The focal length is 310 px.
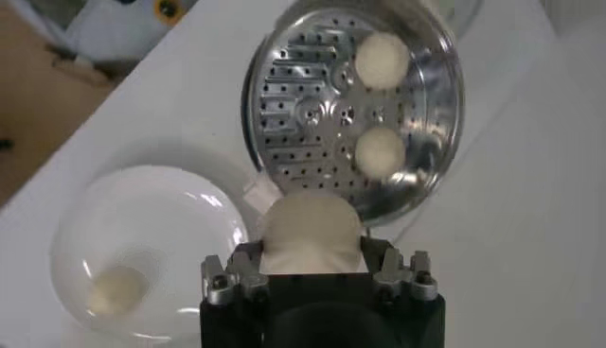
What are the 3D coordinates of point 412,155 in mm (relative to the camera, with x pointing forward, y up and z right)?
(479, 37, 165)

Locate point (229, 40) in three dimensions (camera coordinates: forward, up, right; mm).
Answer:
(537, 241, -131)

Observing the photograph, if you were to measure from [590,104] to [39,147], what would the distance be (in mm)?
1705

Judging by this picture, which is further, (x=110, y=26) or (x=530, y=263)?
(x=110, y=26)

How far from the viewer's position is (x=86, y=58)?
935 mm

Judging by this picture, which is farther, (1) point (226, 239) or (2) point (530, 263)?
(2) point (530, 263)

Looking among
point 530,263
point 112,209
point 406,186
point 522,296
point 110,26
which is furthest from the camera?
point 110,26

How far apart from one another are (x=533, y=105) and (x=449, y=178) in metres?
0.277

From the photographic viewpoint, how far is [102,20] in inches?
35.39

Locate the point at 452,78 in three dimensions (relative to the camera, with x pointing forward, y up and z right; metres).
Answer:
(0.419, 0.136, 0.199)

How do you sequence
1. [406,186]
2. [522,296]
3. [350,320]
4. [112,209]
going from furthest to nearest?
[522,296] → [112,209] → [406,186] → [350,320]

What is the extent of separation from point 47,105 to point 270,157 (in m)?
1.117

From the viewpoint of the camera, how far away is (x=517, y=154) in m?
0.719

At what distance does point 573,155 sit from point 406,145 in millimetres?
573

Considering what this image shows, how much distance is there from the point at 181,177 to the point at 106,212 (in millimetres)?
135

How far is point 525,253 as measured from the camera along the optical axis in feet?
2.484

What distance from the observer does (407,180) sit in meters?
0.463

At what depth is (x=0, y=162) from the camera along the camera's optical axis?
1097 mm

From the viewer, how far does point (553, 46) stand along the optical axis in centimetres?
71.3

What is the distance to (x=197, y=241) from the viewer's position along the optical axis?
1.856 feet

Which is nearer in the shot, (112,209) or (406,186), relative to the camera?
(406,186)

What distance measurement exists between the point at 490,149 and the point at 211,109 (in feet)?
1.985

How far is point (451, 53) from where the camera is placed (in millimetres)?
403
